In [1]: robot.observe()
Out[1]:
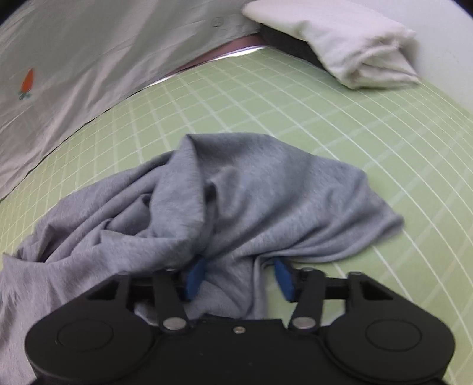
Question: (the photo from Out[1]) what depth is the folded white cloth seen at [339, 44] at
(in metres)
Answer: ~0.238m.

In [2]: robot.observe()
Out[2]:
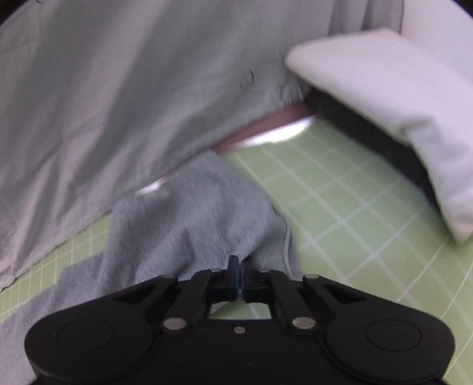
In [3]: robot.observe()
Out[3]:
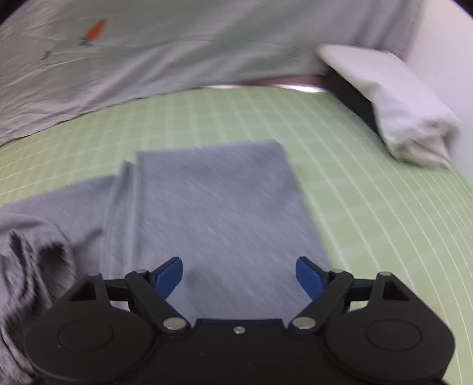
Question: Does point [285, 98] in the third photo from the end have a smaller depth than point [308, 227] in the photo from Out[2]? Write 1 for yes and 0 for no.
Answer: 0

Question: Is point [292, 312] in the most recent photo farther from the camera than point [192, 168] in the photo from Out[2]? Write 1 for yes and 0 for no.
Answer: 0

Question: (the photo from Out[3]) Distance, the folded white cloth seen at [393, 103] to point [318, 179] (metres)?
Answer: ~0.215m.

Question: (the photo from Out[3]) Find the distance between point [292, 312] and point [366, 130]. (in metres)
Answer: ~0.392m.

